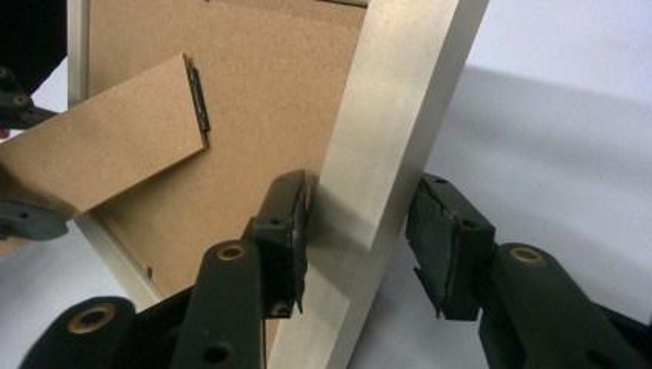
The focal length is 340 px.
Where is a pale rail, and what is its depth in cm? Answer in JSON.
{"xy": [399, 116], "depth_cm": 7.9}
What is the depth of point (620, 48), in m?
0.17
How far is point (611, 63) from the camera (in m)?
0.17
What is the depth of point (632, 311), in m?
0.12
